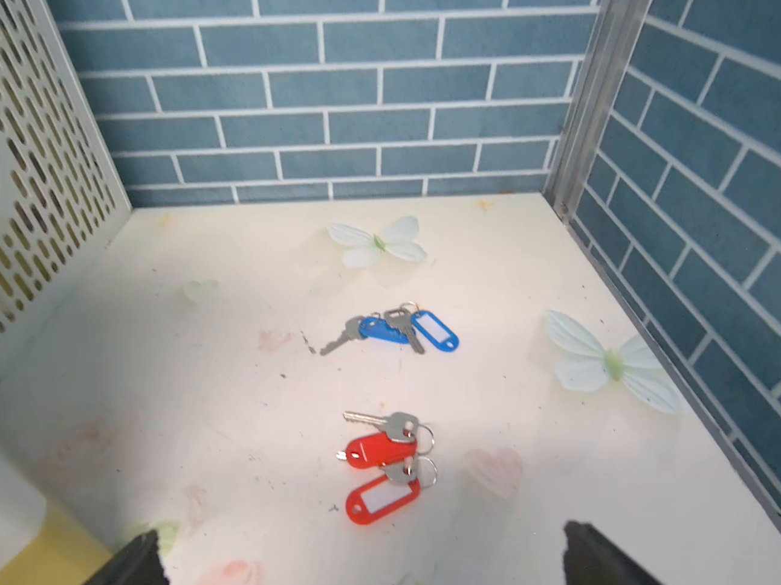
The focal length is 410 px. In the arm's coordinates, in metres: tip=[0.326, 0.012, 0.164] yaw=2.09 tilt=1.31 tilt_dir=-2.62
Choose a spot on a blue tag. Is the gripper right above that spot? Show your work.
Blue tag: at (425, 320)
Where the gripper would land: below the image
Error right in the image ≈ 0.059 m
Error up in the image ≈ 0.232 m
Image right, in the arm's axes = (cos(yaw), sin(yaw)) = (cos(2.09), sin(2.09)) = (-0.496, 0.868)
Image up, in the arm's axes = (-sin(yaw), cos(yaw)) = (-0.868, -0.496)
Move = error right × image right + error up × image up = 0.059 × (-0.496, 0.868) + 0.232 × (-0.868, -0.496) = (-0.231, -0.064) m
New position = tip + move = (0.326, 0.012) + (-0.231, -0.064) = (0.095, -0.052) m
Length of the move = √((-0.231)² + (-0.064)²) = 0.240 m
Lined up (within 0.02 m)? 0.240 ≥ 0.02, so no
